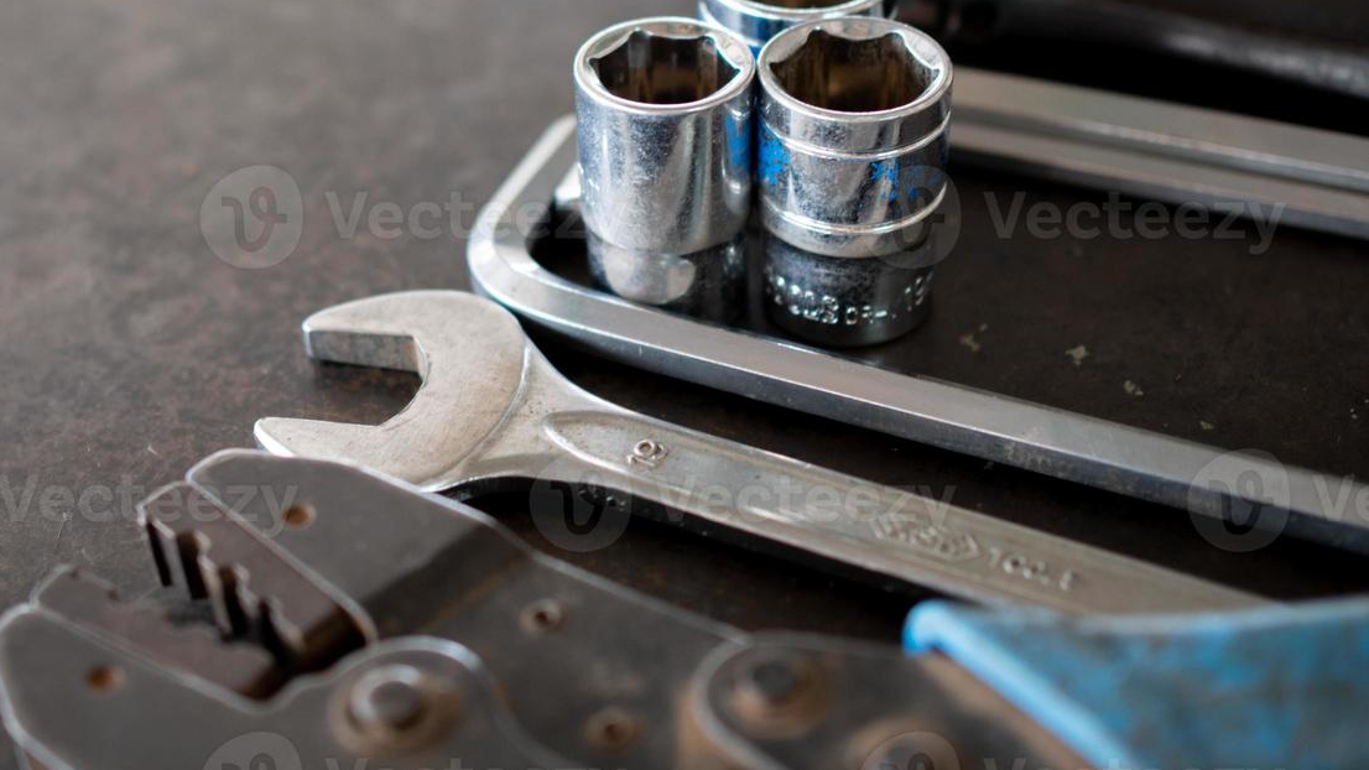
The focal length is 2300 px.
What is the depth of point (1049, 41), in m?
0.337
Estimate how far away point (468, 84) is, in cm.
35.2
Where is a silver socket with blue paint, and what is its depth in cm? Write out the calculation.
Location: (853, 176)
Edges: (847, 344), (857, 17)
Size in the image = sqrt((857 - 847)^2 + (344 - 17)^2) = 327 px
Real size: about 3.9 cm
Depth = focal length * real size / size in the image = 2300 * 3.9 / 327 = 27.4 cm
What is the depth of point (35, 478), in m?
0.284
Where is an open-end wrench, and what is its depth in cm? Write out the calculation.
Location: (677, 468)
Edges: (313, 355), (1252, 598)
Size in the image = sqrt((1252 - 313)^2 + (598 - 355)^2) = 970 px
Real size: about 11.4 cm
Depth = focal length * real size / size in the image = 2300 * 11.4 / 970 = 27.0 cm
